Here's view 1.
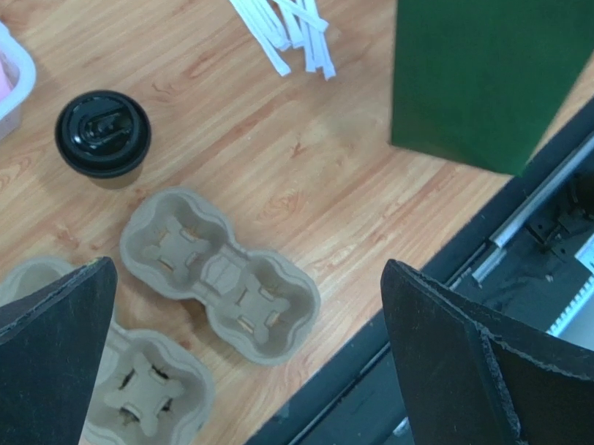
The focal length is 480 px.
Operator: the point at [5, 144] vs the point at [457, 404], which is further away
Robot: The point at [5, 144]
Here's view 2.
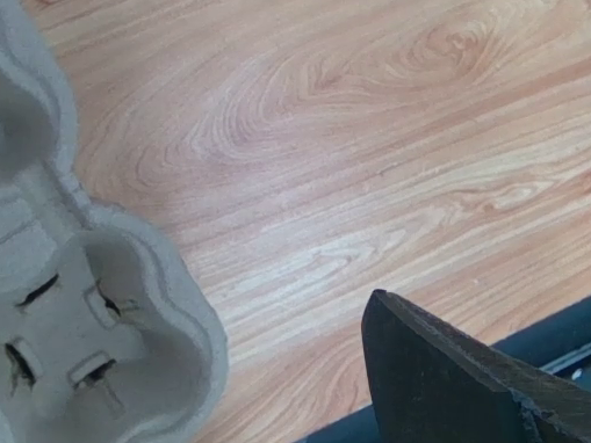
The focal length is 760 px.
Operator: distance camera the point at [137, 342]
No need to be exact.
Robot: 0.32 m
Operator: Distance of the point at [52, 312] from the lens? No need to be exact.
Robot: 0.31 m
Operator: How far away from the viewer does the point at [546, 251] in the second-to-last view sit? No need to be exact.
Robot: 0.62 m
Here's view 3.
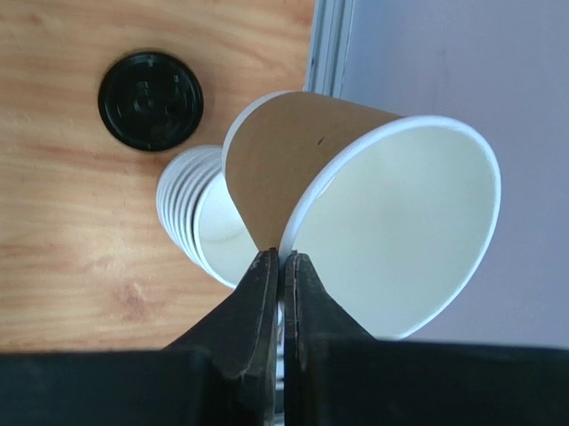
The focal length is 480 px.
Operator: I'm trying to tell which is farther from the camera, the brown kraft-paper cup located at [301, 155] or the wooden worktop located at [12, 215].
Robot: The wooden worktop
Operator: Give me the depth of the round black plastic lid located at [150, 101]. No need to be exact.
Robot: 0.43 m
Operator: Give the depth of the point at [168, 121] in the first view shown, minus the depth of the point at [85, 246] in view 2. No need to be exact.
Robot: 0.25 m
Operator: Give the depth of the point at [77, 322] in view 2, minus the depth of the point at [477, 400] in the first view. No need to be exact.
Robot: 0.22 m
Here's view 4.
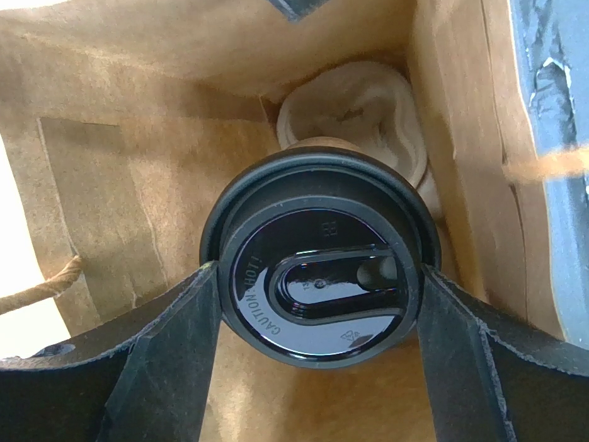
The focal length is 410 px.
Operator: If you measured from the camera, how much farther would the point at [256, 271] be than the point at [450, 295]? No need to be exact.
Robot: 0.03 m
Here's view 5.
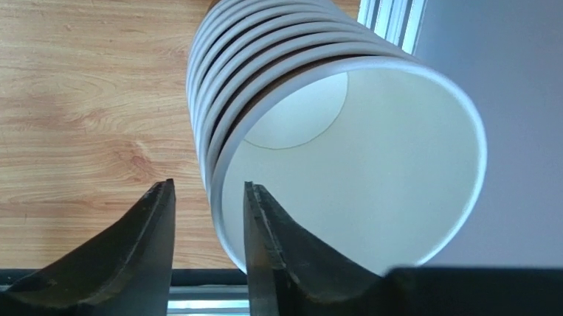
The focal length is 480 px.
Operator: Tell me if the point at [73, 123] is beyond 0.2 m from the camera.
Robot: Yes
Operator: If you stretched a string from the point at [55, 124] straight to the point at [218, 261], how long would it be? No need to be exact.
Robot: 0.19 m
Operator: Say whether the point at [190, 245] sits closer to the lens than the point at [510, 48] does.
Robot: No
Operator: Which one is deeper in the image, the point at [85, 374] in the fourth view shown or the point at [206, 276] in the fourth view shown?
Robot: The point at [206, 276] in the fourth view shown
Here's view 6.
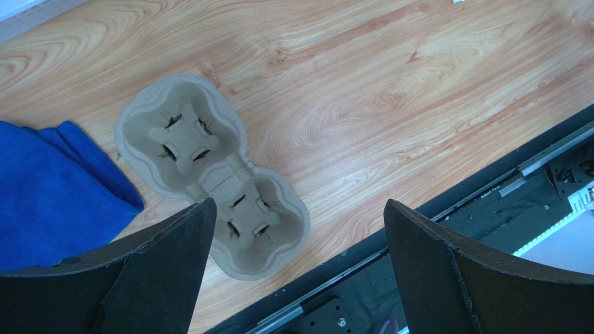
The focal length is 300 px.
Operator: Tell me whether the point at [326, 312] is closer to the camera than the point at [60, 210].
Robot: No
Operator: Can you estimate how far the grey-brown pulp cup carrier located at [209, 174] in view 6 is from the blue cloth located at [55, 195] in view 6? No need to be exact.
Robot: 0.16 m
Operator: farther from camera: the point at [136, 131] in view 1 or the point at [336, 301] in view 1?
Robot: The point at [336, 301] in view 1
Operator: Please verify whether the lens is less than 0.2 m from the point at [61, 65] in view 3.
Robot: No
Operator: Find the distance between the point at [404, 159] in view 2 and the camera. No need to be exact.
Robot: 0.42 m
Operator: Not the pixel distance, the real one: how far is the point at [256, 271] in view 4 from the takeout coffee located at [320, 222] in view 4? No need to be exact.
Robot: 0.03 m
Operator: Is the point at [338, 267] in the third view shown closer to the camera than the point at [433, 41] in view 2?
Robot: Yes
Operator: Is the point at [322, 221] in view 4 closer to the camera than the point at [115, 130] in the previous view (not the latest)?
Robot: Yes
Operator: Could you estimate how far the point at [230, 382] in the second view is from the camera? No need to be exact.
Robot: 0.39 m
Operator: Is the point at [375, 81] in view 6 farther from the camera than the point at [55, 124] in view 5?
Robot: Yes
